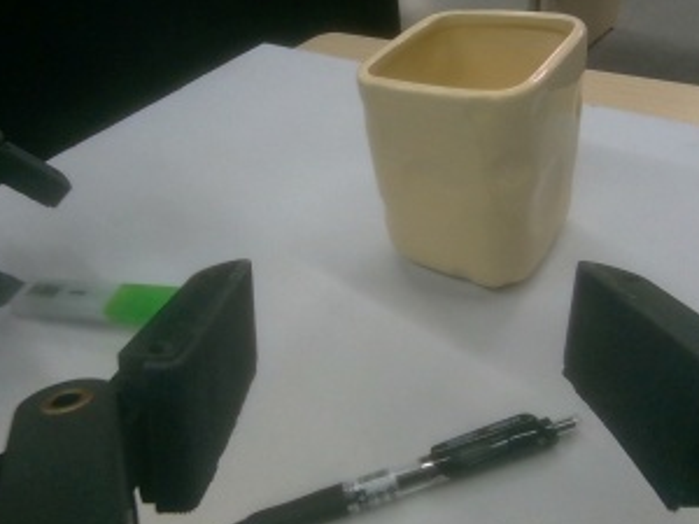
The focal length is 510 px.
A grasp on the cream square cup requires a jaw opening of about 10 centimeters.
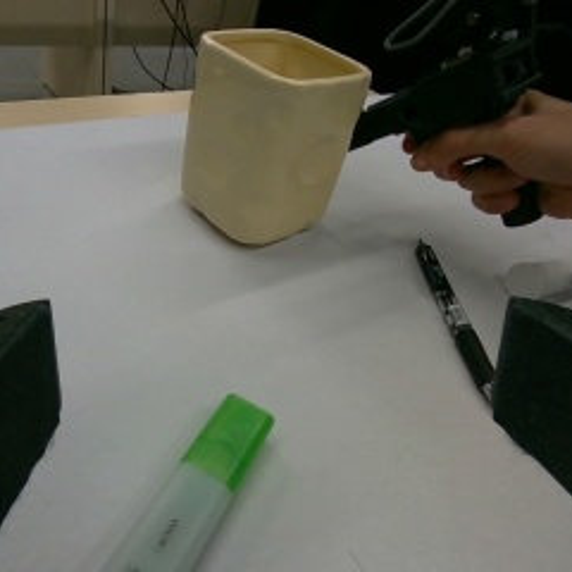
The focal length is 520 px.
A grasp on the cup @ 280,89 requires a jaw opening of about 10 centimeters.
